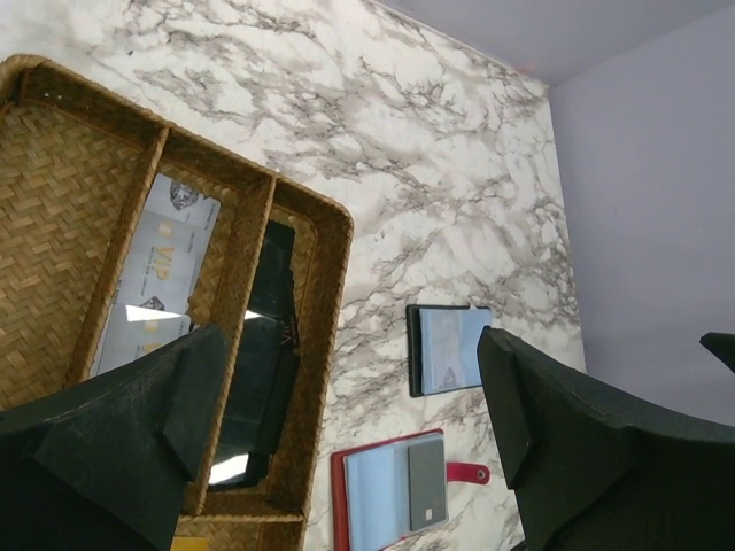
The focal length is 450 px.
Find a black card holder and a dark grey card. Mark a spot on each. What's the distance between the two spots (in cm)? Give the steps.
Black card holder: at (415, 309), depth ≈ 51.6 cm
Dark grey card: at (427, 465), depth ≈ 49.0 cm
Difference in the image plane ≈ 16.9 cm
Depth difference = 51.6 - 49.0 = 2.6 cm
Distance = √(difference in the image plane² + depth difference²) = √(16.9² + 2.6²) = 17.1 cm
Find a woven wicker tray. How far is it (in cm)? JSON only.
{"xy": [83, 154], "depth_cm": 31.6}
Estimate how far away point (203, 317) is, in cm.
35.8
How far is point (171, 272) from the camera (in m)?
0.342
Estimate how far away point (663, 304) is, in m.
0.734
